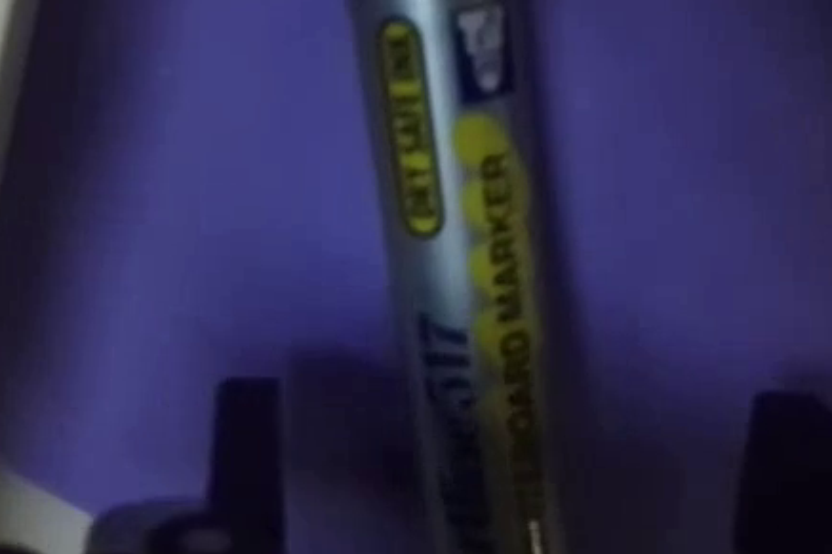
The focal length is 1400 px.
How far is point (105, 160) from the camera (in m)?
0.172
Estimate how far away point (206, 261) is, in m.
0.176
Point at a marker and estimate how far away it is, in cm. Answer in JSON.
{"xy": [463, 227], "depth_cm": 15.5}
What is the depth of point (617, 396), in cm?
18.2
